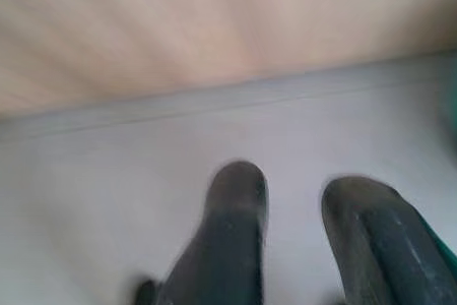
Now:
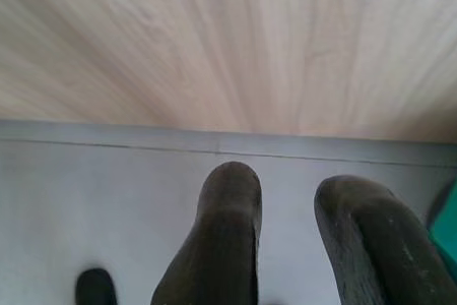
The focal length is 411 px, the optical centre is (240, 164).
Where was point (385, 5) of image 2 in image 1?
out of view
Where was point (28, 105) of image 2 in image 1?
[47, 88]
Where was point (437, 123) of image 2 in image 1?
[444, 18]
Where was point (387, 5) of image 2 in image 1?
out of view
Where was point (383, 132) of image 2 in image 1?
[392, 46]
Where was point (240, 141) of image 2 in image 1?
[253, 91]
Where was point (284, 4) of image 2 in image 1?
out of view
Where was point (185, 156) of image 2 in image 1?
[203, 115]
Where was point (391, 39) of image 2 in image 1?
out of view
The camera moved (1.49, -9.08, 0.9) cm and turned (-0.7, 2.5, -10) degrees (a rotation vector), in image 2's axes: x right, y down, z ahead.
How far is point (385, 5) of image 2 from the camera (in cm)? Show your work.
In image 1: out of view, so can't triangulate
Depth by eye ≈ 25.9 cm
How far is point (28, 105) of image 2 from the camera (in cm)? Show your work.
In image 1: (47, 88)
Lens distortion: small
With the camera's turn undone = (47, 88) rotated by (0.7, -2.5, 10) degrees = (41, 46)
Disparity in y = 46 − 105 = -59 px
Pixels from centre = 46 − 164 = -118 px
Depth = (focal length × move down − pixels from centre × move ahead) ÷ disparity = (411 × (-9.08) − (-118) × 0.9) ÷ (-59) = (-3731.88 − (-106.2)) ÷ (-59) = -3625.68 ÷ (-59) = 61.5 cm
